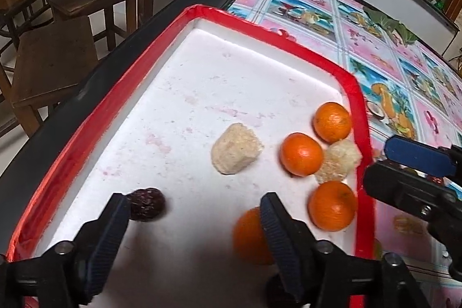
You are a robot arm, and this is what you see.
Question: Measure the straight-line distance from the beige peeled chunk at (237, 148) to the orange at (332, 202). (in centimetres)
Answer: 7.5

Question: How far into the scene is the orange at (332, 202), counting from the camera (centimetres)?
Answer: 14.3

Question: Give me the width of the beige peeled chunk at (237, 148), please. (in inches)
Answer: 1.4

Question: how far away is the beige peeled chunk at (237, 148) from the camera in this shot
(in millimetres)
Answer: 156

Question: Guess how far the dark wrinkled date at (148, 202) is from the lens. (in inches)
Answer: 5.4

